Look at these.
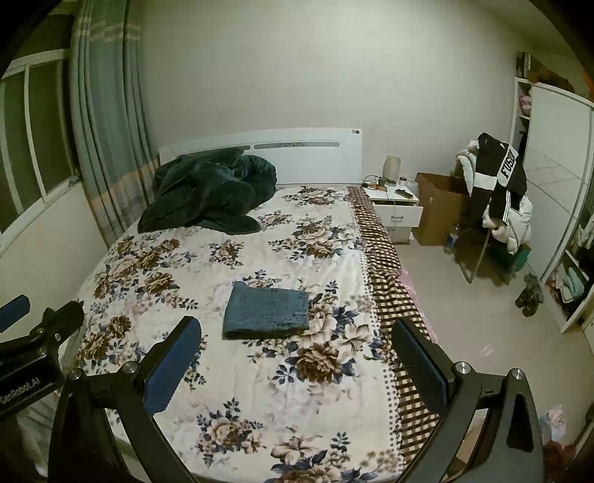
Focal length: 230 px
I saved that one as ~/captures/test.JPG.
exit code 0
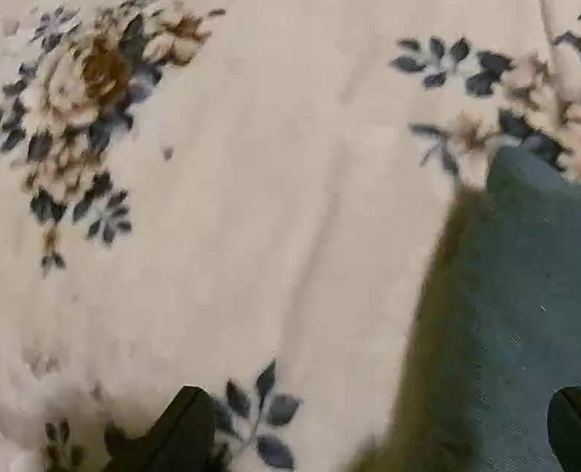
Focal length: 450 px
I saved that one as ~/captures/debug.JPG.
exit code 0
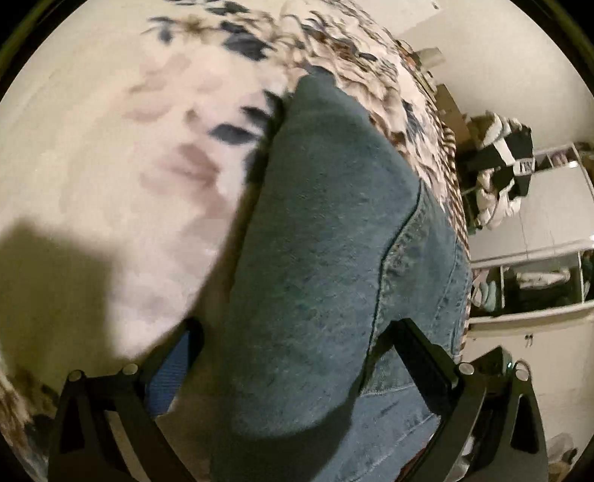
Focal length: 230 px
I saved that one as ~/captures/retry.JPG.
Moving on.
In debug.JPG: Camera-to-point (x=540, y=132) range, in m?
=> Its depth is about 0.24 m.
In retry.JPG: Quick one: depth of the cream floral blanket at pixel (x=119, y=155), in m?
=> 0.07 m or so.
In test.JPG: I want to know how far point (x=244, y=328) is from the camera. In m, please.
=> Somewhere near 0.86 m.
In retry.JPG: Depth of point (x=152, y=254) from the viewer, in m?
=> Looks like 0.07 m.
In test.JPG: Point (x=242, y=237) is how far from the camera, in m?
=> It's about 1.51 m away.
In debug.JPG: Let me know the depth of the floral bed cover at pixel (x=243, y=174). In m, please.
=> I'd estimate 0.25 m.
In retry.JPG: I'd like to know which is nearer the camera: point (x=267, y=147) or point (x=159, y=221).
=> Point (x=159, y=221), it seems.
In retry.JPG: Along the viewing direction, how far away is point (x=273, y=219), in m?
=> Its depth is about 0.09 m.
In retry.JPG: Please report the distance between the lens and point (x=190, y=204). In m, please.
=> 0.09 m, roughly.
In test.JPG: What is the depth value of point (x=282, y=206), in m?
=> It's about 1.87 m away.
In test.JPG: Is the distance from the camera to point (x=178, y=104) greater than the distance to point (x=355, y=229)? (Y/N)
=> Y
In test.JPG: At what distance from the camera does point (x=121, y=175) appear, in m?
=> Maybe 1.69 m.
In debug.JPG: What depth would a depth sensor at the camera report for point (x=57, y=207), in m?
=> Roughly 0.25 m.
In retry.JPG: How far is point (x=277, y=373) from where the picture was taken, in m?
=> Around 0.07 m.
